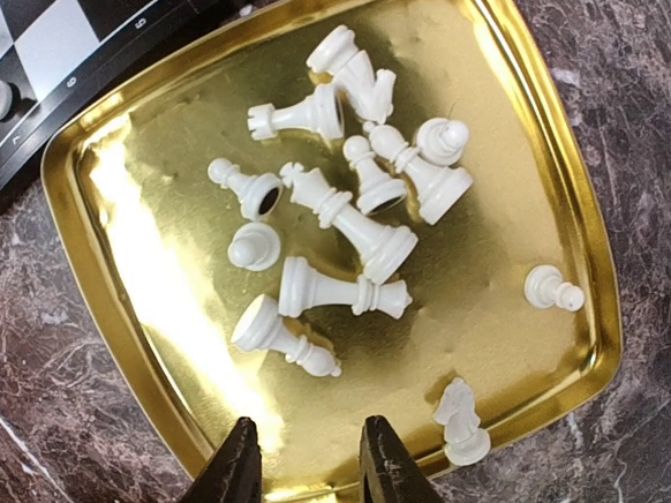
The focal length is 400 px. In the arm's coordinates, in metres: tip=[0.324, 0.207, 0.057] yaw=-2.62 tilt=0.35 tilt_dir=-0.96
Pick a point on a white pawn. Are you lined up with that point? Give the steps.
White pawn: at (262, 330)
Where the gripper would land: (313, 379)
Error right in the picture ≈ -0.015 m
Error up in the picture ≈ 0.020 m
Picture right, in the arm's axes = (cos(yaw), sin(yaw)) = (cos(-2.62), sin(-2.62)) = (-0.867, -0.498)
Picture up, in the arm's axes = (-sin(yaw), cos(yaw)) = (0.498, -0.867)
Move = error right * picture right + error up * picture up = -0.015 * (-0.867, -0.498) + 0.020 * (0.498, -0.867) = (0.023, -0.010) m
Target = tip + move = (0.324, 0.207) + (0.023, -0.010) = (0.347, 0.197) m
Length of the move = sqrt(0.023^2 + (-0.010)^2) = 0.025 m
Lined up (within 0.02 m)? 0.025 >= 0.02, so no
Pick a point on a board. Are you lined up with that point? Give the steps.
Board: at (74, 20)
Where the gripper would land: (313, 379)
Error right in the picture ≈ -0.085 m
Error up in the picture ≈ 0.126 m
Picture right, in the arm's axes = (cos(yaw), sin(yaw)) = (cos(-2.62), sin(-2.62)) = (-0.867, -0.498)
Picture up, in the arm's axes = (-sin(yaw), cos(yaw)) = (0.498, -0.867)
Move = error right * picture right + error up * picture up = -0.085 * (-0.867, -0.498) + 0.126 * (0.498, -0.867) = (0.136, -0.067) m
Target = tip + move = (0.324, 0.207) + (0.136, -0.067) = (0.460, 0.140) m
Length of the move = sqrt(0.136^2 + (-0.067)^2) = 0.152 m
Lined up (within 0.02 m)? 0.152 >= 0.02, so no
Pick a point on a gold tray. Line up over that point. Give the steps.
Gold tray: at (146, 226)
Where the gripper would land: (313, 379)
Error right in the picture ≈ -0.059 m
Error up in the picture ≈ 0.050 m
Picture right, in the arm's axes = (cos(yaw), sin(yaw)) = (cos(-2.62), sin(-2.62)) = (-0.867, -0.498)
Picture up, in the arm's axes = (-sin(yaw), cos(yaw)) = (0.498, -0.867)
Move = error right * picture right + error up * picture up = -0.059 * (-0.867, -0.498) + 0.050 * (0.498, -0.867) = (0.076, -0.014) m
Target = tip + move = (0.324, 0.207) + (0.076, -0.014) = (0.400, 0.193) m
Length of the move = sqrt(0.076^2 + (-0.014)^2) = 0.077 m
Lined up to begin with (within 0.02 m)? 0.077 >= 0.02, so no
